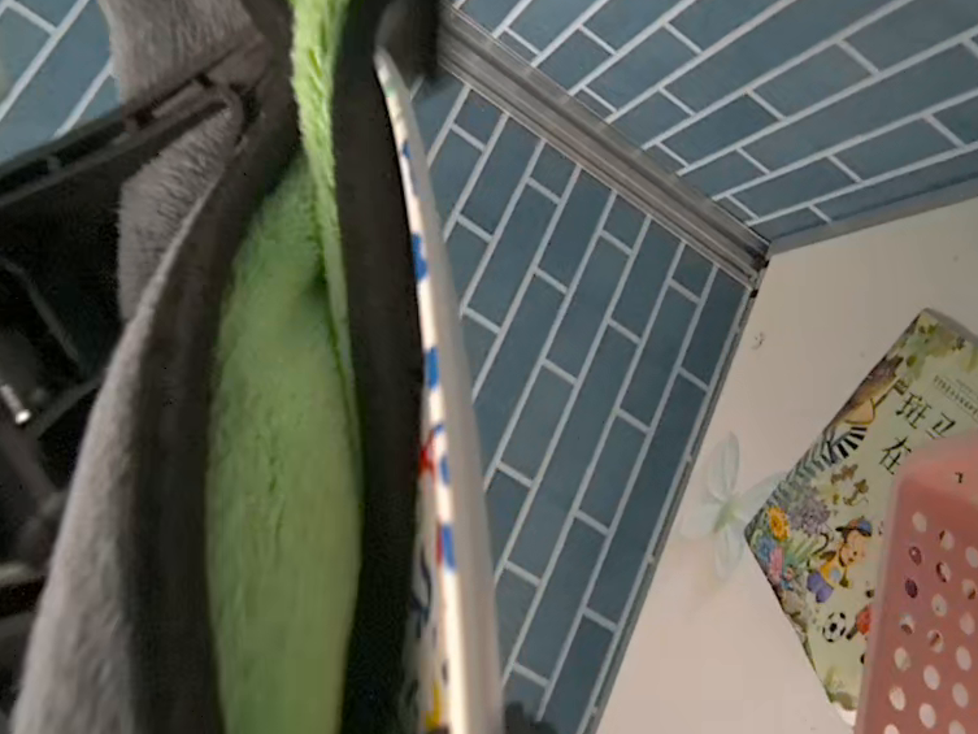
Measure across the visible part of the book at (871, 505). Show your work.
Actual size ≈ 19.4 cm
Edges: (794, 628), (974, 343)
Size in the image = √((974 - 794)² + (628 - 343)²) = 337 px
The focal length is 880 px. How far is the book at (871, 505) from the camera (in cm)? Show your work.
Distance = focal length · actual size / size in the image = 880 · 19.4 / 337 = 50.7 cm
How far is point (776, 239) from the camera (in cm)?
80.5
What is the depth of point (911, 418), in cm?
53.6
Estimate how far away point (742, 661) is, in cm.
55.4
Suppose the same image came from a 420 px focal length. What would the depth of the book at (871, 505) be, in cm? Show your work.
Distance = focal length · actual size / size in the image = 420 · 19.4 / 337 = 24.2 cm
